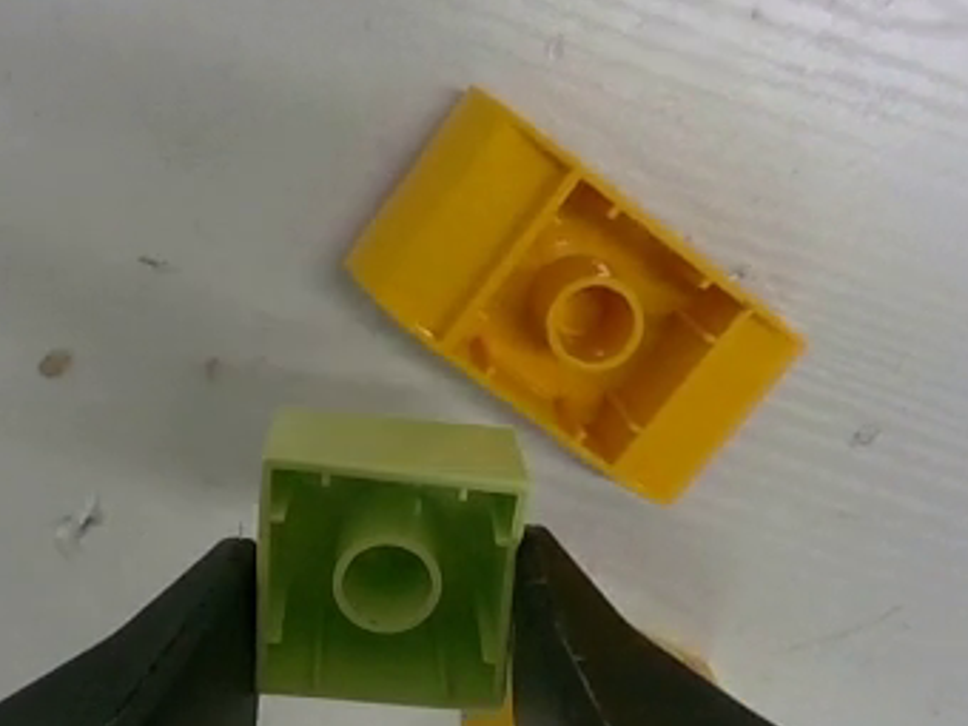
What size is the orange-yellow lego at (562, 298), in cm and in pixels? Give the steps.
Real size ≈ 6.0 cm
Endpoints: (404, 178), (734, 430)
Size in the image = √((734 - 404)² + (430 - 178)²) = 415 px
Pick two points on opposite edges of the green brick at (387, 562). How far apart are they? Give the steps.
Real size ≈ 3.5 cm
Endpoints: (376, 699), (399, 421)
Size in the image = √((399 - 376)² + (699 - 421)²) = 279 px
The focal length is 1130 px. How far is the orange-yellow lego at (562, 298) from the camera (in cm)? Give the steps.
Distance = focal length × real size / size in the image = 1130 × 6.0 / 415 = 16.3 cm
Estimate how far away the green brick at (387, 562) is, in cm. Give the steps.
Distance = focal length × real size / size in the image = 1130 × 3.5 / 279 = 14.2 cm
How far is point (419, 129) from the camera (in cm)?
16.6
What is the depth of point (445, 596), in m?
0.14
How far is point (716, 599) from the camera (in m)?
0.19
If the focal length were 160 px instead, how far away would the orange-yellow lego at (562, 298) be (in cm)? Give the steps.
Distance = focal length × real size / size in the image = 160 × 6.0 / 415 = 2.3 cm
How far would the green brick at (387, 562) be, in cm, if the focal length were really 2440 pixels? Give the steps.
Distance = focal length × real size / size in the image = 2440 × 3.5 / 279 = 30.6 cm
